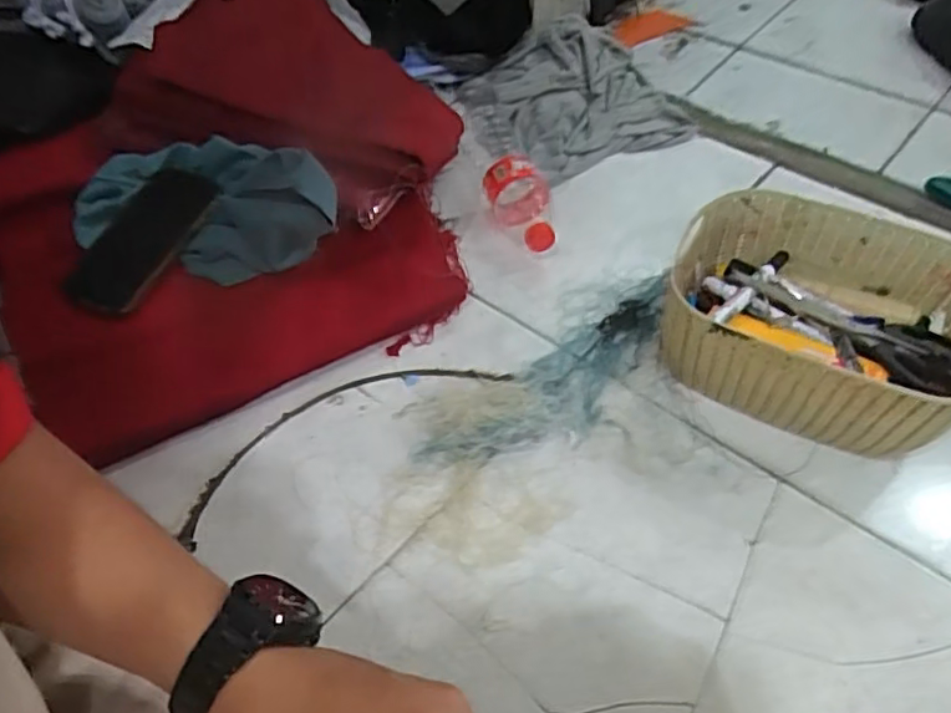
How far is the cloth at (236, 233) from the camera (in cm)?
67.6
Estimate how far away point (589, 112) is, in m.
0.892
